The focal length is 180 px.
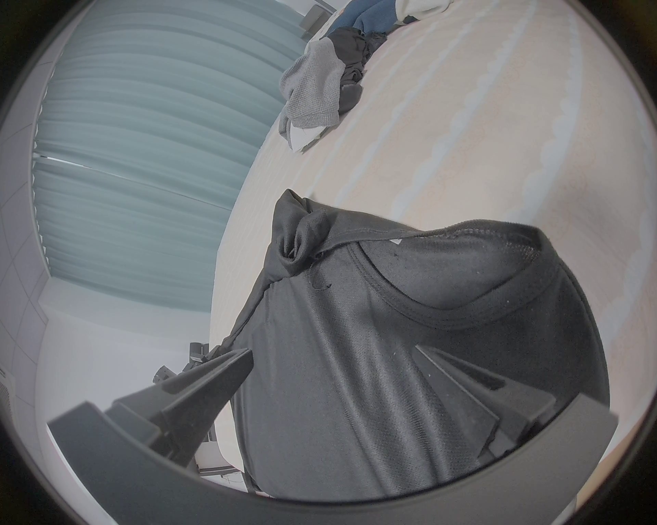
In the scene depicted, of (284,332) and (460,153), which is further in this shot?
(284,332)

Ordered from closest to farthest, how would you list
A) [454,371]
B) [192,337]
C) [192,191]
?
[454,371] → [192,191] → [192,337]

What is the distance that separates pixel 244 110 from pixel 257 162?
0.65 m

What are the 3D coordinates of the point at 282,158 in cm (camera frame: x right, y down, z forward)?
(-12.0, -27.9, 42.4)

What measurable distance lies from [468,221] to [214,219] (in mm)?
1814

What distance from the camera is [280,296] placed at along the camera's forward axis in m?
0.25

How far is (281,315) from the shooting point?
0.23 meters

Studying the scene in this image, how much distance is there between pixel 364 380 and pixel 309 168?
29.5cm

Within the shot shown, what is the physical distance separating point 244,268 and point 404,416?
469 mm

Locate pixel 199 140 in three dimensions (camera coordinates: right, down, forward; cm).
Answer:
(-96.2, -91.4, 97.9)

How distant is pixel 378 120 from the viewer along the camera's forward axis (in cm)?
16.9

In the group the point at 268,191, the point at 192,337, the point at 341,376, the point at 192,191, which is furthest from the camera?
the point at 192,337

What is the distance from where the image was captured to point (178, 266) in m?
1.58

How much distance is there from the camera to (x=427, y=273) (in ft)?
0.34

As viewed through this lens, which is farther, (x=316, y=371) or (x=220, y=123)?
(x=220, y=123)

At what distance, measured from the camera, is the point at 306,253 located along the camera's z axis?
0.540 ft

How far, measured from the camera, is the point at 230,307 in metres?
0.51

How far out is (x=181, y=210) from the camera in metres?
1.26

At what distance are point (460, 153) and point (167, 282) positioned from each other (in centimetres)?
254.1

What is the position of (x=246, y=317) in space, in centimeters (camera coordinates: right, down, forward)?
(-17.1, 11.4, 34.5)

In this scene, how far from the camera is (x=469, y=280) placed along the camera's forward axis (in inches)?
3.17

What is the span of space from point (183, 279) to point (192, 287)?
6.67 inches

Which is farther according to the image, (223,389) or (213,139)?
(213,139)
